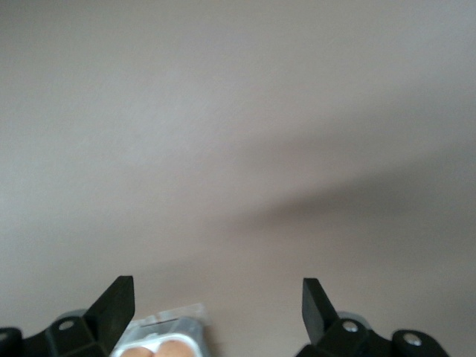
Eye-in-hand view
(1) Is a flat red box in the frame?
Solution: no
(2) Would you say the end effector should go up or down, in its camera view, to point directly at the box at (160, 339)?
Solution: down
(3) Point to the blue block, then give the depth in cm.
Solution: There isn't a blue block in this view.
